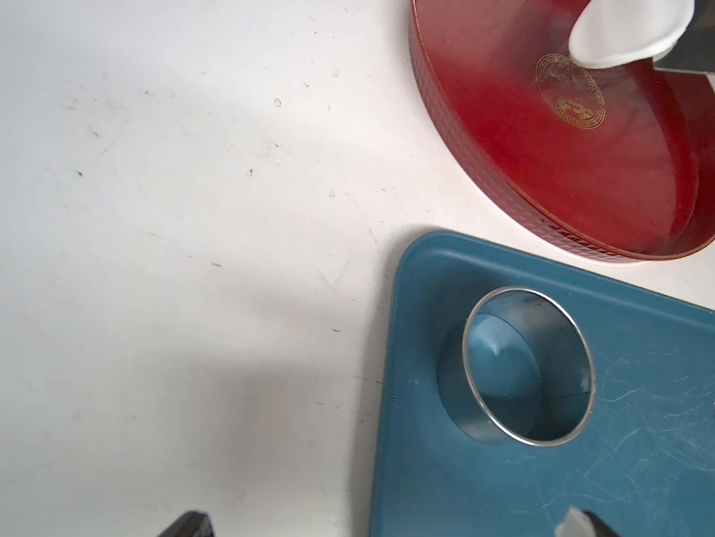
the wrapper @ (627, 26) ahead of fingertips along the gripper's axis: 18.9 centimetres
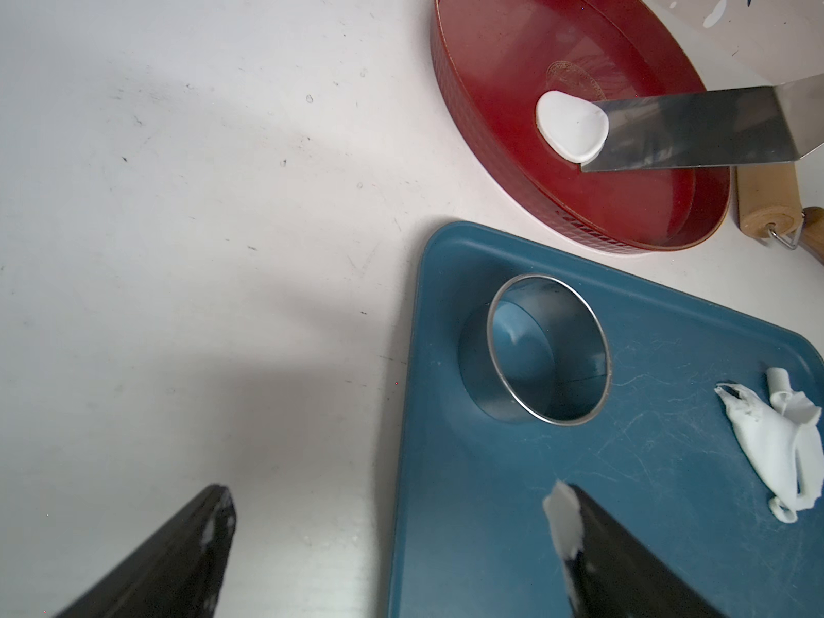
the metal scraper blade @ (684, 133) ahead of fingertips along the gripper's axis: 22.9 centimetres
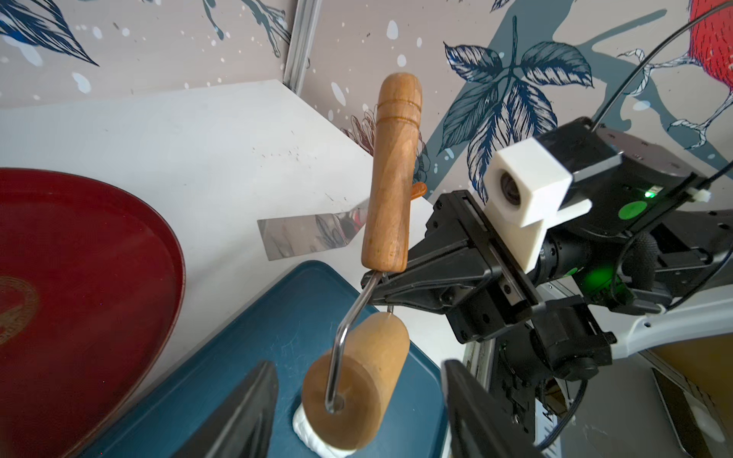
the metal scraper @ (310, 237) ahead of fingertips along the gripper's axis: 30.8 centimetres
